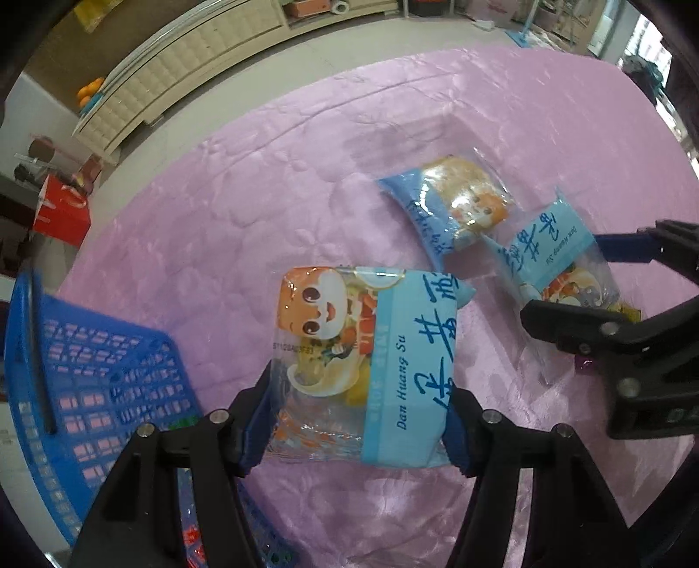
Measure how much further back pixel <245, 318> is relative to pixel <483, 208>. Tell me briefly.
Looks like 1.3 inches.

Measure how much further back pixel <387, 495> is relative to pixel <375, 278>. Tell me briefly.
Looks like 1.0 inches.

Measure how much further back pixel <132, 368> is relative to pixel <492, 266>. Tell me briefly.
Looks like 0.9 inches.

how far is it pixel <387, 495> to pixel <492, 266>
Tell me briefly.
roughly 6.0 inches

